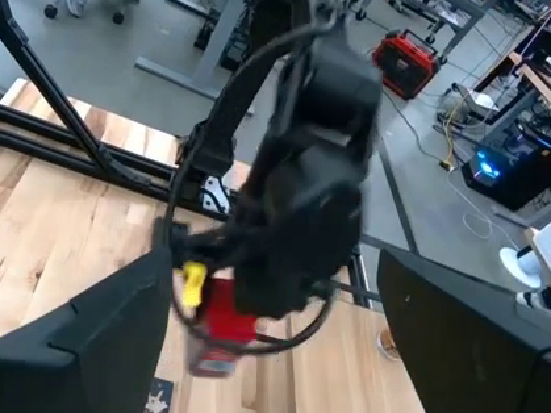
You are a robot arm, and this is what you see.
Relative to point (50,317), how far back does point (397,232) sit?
Around 232.2 cm
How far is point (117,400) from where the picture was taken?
Around 7.0 cm
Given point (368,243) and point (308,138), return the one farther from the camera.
Point (368,243)
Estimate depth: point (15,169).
Around 63.1 cm
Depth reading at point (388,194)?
Around 260.1 cm
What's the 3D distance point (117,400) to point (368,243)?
Around 218.4 cm
